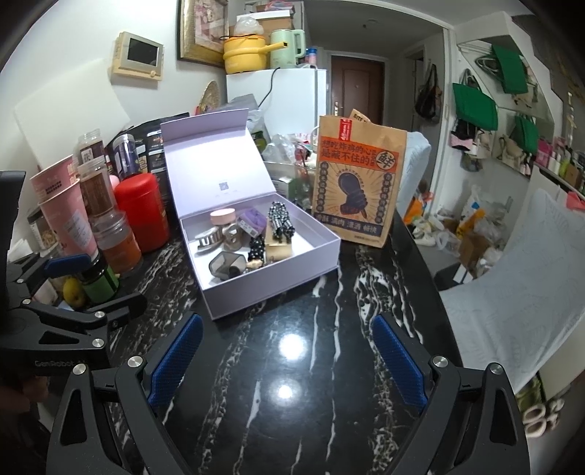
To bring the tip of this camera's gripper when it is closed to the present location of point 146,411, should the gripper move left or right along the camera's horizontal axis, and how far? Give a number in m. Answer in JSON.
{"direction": "left", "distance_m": 0.046}

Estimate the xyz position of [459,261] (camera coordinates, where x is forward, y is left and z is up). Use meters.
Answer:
(1.461, -1.405, -0.097)

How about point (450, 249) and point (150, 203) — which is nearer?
point (150, 203)

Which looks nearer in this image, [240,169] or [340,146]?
[340,146]

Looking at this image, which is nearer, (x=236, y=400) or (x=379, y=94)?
(x=236, y=400)

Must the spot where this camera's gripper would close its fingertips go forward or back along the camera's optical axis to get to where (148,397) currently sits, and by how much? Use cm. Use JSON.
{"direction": "back", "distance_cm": 7.3}

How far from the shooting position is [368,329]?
27.7cm

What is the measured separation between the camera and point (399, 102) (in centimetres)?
253.4

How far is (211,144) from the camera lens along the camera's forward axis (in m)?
0.48

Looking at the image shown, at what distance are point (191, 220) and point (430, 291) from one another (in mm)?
469

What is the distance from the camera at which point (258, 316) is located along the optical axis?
301 millimetres

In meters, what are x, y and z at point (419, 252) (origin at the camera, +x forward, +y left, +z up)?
(0.412, -0.274, -0.006)

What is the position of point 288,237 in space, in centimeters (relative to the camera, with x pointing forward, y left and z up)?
(37.7, 0.0, 2.0)

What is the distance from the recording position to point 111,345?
0.781ft

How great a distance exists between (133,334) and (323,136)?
1.438 feet

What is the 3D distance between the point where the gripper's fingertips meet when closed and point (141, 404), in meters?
0.10

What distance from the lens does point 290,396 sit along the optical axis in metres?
0.21

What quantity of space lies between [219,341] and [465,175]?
7.508ft

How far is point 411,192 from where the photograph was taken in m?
0.63

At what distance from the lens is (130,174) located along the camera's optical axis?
15.07 inches

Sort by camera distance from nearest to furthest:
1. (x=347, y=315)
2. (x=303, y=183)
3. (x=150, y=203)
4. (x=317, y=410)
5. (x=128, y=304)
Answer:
(x=128, y=304), (x=317, y=410), (x=347, y=315), (x=150, y=203), (x=303, y=183)

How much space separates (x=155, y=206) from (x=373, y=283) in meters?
0.43

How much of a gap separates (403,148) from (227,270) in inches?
13.53

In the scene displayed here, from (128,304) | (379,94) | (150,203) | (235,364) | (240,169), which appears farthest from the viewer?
(379,94)

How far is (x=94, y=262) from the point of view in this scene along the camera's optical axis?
0.896 feet

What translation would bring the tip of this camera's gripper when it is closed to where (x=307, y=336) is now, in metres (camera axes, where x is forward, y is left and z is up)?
(0.145, -0.024, -0.075)

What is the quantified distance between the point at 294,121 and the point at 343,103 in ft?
9.70
